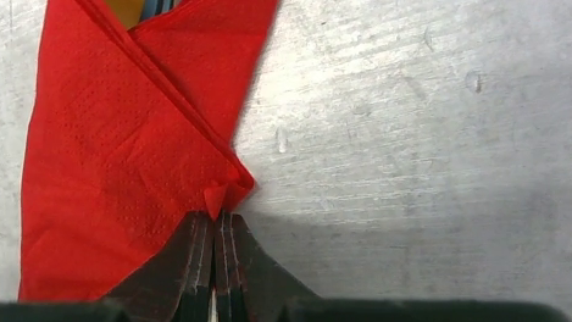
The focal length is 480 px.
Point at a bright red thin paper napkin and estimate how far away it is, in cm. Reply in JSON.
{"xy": [138, 106], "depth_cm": 14.8}
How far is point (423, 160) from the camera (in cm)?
12.7
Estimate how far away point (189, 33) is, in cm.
14.3
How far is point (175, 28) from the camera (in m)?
0.142
